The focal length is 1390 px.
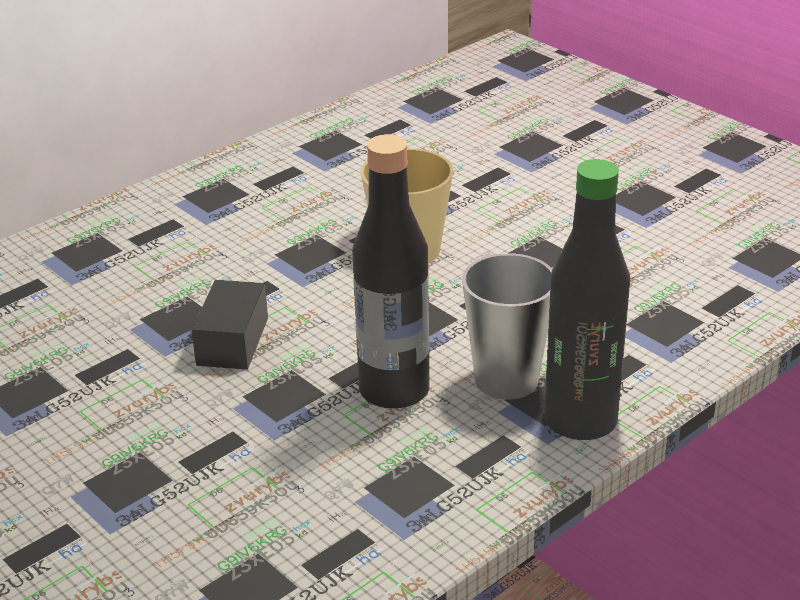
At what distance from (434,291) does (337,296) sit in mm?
90

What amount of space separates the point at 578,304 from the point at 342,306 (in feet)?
0.980

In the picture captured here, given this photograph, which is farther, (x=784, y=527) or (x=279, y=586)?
(x=784, y=527)

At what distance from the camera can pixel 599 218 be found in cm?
101.2

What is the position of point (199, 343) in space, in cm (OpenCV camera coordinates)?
(-17.2, 3.7, 119.0)

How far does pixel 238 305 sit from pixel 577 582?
4.001ft

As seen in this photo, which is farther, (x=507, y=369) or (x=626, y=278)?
(x=507, y=369)

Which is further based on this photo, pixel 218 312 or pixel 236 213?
pixel 236 213

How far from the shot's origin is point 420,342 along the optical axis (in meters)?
1.125

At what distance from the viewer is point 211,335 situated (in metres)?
1.183

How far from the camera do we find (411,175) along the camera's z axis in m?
1.344

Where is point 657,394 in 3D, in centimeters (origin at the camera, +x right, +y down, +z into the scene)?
(21.5, 7.9, 115.9)

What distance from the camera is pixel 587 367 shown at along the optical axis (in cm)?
107.1

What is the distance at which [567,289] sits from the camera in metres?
1.040

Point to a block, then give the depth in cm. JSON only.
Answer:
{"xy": [230, 324], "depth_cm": 118.8}

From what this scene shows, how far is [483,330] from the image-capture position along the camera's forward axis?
1117 millimetres

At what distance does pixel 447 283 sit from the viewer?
1.301m

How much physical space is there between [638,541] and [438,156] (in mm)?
974
